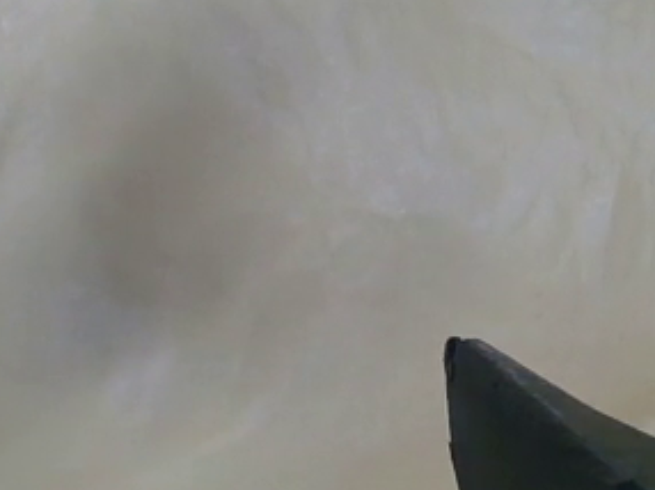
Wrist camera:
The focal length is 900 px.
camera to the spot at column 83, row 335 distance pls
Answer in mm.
It's 228 mm away.
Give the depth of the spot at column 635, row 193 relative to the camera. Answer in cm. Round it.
Approximately 24 cm.
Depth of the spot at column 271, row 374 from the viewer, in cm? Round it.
Estimated at 24 cm.
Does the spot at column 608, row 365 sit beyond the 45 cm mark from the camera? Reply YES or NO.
NO
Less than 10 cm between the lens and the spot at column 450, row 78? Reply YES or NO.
NO
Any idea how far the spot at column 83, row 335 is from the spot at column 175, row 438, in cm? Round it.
Around 4 cm, point to point.
